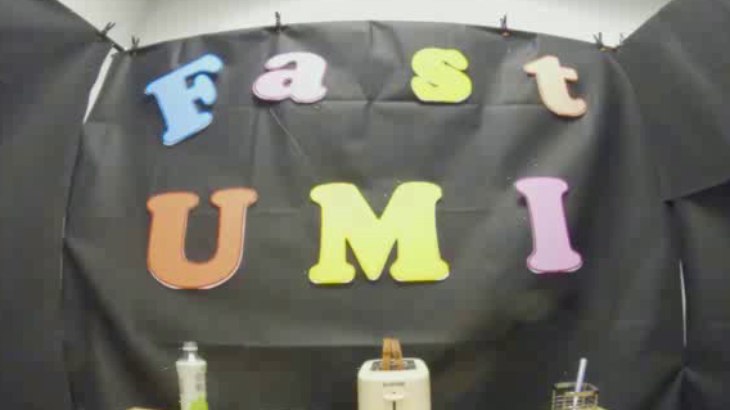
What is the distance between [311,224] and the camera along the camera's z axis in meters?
1.038

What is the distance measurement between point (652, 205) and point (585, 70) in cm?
60.3

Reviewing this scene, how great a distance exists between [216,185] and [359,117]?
0.450 metres

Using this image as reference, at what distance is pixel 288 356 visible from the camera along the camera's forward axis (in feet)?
2.909

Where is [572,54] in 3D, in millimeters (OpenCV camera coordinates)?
(748, -687, 1302)

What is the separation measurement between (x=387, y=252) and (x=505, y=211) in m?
0.336

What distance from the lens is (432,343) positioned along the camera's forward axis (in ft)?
2.963

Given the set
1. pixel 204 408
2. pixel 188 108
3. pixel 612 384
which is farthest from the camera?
pixel 188 108

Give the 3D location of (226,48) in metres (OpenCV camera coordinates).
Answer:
(-0.471, -0.659, 1.305)

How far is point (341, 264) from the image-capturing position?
3.257ft

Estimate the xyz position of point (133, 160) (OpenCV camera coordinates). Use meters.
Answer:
(-0.689, -0.190, 1.105)

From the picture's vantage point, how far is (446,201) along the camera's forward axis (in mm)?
1063

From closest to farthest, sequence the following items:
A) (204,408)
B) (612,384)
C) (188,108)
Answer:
(204,408), (612,384), (188,108)

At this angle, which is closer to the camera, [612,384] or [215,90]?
[612,384]

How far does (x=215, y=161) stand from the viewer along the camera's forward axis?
1.116 meters

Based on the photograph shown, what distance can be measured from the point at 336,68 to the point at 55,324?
1177mm

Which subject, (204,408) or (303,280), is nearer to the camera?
(204,408)

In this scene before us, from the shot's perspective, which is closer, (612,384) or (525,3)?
(612,384)

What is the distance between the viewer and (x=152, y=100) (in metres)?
1.215

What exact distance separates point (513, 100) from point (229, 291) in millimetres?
1030

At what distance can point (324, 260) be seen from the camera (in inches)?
39.24

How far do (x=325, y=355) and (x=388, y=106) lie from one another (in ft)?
2.630

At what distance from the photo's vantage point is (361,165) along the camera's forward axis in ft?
3.643
